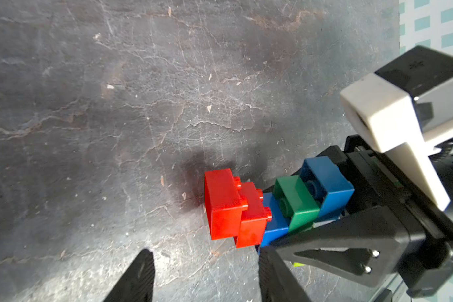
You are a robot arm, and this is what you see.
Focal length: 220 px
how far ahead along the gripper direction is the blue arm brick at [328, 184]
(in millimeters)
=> 64
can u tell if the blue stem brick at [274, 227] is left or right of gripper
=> right
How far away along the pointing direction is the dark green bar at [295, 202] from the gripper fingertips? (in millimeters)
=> 61
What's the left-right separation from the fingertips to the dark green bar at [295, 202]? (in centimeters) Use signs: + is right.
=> 7
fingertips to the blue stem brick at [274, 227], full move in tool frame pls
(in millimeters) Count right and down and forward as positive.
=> (51, 39, 53)
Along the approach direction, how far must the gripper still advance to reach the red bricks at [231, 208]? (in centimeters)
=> 4
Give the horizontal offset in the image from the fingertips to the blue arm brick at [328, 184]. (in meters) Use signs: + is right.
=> 0.09
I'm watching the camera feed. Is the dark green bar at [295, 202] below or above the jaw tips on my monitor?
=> above
